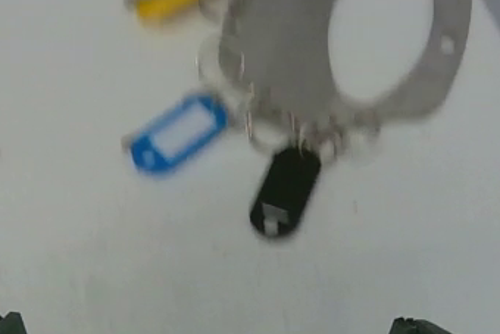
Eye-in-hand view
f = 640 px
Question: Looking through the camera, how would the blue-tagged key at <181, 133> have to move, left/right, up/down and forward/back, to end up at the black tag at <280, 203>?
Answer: Right 0.043 meters, then down 0.032 meters, then back 0.010 meters.

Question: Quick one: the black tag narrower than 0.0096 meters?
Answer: No.

